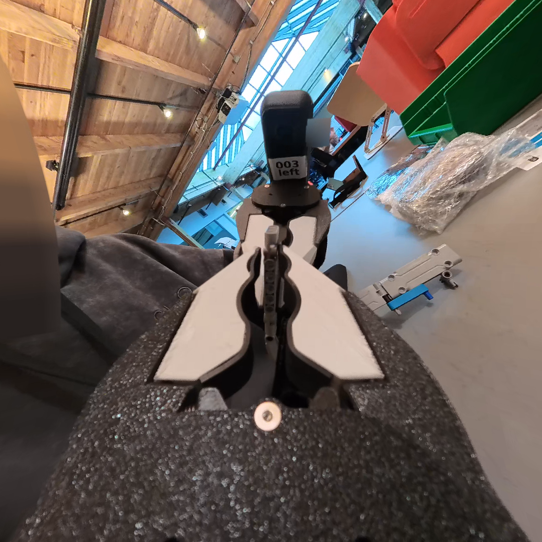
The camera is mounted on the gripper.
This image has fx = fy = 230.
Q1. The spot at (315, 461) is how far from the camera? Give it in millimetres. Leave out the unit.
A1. 45

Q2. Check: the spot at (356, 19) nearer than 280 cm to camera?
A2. No

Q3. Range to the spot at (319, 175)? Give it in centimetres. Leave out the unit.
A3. 319.7

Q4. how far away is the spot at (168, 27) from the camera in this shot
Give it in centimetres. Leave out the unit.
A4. 307.9

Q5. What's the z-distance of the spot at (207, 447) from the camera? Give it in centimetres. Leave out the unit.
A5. 4.7

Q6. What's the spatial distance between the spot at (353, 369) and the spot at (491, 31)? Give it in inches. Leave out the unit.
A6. 29.0

